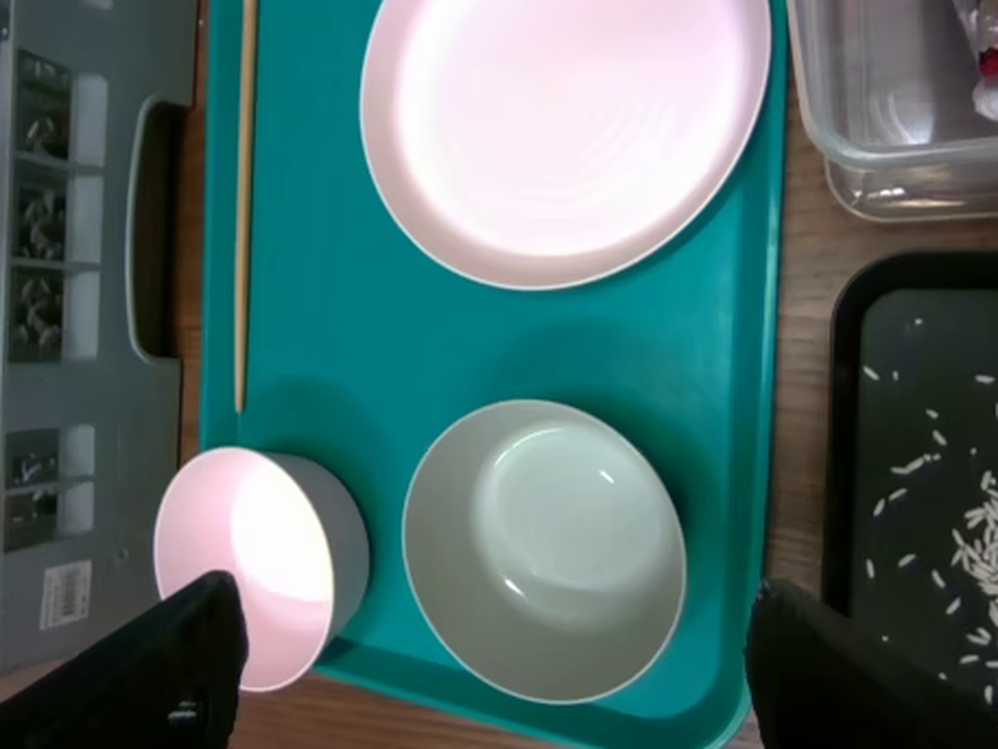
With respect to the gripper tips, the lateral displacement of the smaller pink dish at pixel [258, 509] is 5.0 inches to the left.
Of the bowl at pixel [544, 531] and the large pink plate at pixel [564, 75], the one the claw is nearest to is the bowl.
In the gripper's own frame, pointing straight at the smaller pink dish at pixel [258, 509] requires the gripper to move down.
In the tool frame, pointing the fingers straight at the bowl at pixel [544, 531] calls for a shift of 0.9 inches to the right and 5.3 inches down.
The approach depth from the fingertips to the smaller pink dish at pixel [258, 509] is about 9.5 inches.
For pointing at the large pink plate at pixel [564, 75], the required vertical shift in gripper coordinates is up.
